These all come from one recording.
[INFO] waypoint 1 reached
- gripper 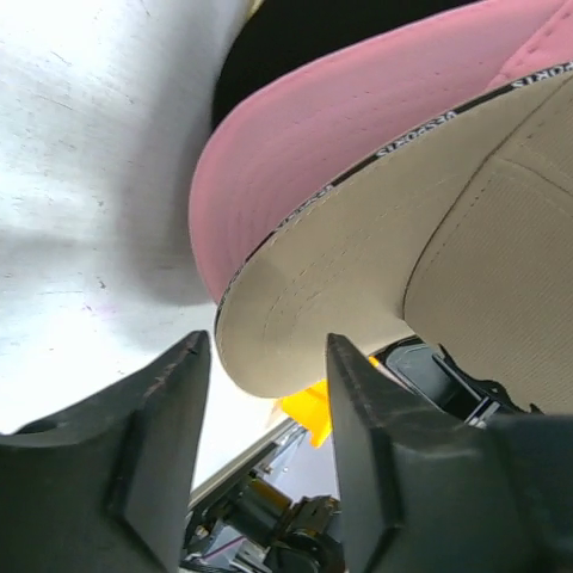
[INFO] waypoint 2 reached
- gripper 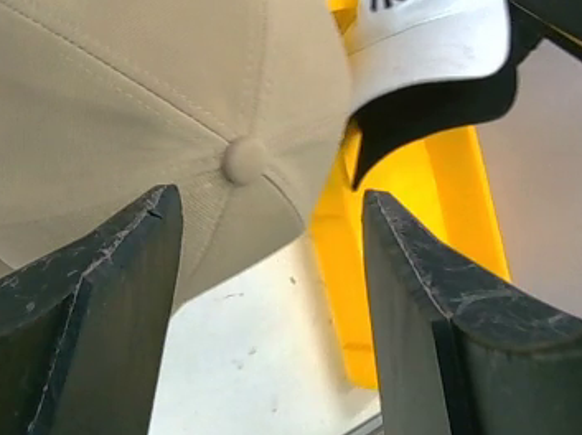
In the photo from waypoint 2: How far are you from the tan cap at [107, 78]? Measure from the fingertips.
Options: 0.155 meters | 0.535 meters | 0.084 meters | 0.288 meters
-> 0.084 meters
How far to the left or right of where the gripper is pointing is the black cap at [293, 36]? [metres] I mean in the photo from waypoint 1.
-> right by 0.008 meters
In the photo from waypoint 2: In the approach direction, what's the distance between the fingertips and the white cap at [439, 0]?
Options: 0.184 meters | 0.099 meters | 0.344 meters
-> 0.344 meters
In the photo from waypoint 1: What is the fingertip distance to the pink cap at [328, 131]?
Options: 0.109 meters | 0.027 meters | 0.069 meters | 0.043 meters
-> 0.069 meters
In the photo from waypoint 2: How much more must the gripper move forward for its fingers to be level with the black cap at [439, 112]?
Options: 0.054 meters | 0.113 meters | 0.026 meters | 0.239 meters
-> 0.239 meters
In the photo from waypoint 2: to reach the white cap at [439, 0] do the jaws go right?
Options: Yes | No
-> Yes
